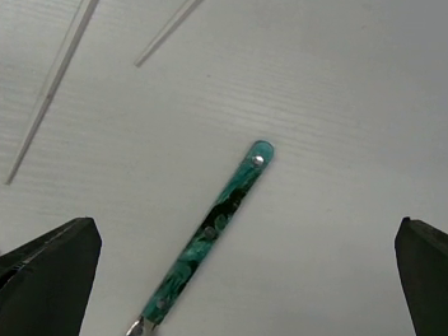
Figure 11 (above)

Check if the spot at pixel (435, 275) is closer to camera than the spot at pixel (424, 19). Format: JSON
{"estimate": true}
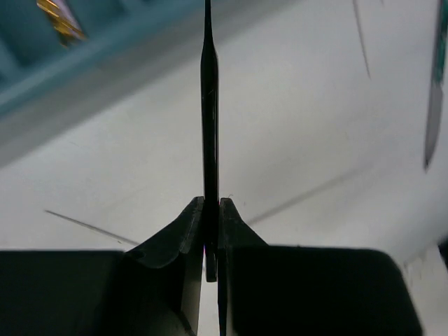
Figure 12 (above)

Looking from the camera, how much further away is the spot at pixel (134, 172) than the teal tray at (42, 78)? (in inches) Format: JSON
{"estimate_in": 2.4}
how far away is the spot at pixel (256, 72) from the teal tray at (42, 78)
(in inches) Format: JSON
{"estimate_in": 8.6}
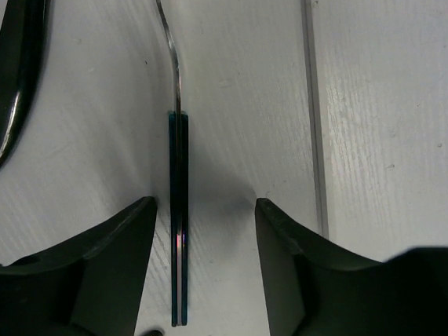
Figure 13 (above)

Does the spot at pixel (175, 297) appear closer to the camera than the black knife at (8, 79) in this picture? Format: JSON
{"estimate": false}
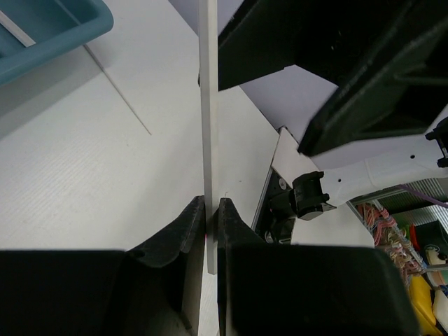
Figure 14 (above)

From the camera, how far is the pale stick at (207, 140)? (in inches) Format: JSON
{"estimate_in": 4.2}
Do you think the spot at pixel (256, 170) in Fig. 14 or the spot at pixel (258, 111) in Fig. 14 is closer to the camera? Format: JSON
{"estimate": "spot at pixel (256, 170) in Fig. 14"}
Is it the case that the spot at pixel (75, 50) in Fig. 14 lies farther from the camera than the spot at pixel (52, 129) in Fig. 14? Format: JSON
{"estimate": true}
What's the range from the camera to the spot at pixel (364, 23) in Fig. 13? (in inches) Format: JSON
{"estimate_in": 5.3}
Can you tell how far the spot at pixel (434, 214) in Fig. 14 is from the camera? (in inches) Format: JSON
{"estimate_in": 104.9}
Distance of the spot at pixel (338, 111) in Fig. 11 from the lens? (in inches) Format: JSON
{"estimate_in": 10.9}
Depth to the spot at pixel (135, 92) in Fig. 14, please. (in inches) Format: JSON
{"estimate_in": 18.7}
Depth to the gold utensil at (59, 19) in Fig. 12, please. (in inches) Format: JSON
{"estimate_in": 10.3}
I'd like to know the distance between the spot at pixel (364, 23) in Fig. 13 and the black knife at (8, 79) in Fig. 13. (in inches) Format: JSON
{"estimate_in": 6.0}
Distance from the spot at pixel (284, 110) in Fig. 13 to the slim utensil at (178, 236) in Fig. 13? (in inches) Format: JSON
{"estimate_in": 3.2}
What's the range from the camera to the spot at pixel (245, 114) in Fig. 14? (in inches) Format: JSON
{"estimate_in": 27.6}
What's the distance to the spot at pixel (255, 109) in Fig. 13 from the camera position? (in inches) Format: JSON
{"estimate_in": 5.6}
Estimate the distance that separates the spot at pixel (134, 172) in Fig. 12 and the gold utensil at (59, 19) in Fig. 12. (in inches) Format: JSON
{"estimate_in": 6.5}
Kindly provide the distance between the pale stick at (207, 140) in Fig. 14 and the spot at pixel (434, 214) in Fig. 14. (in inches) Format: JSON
{"estimate_in": 131.5}
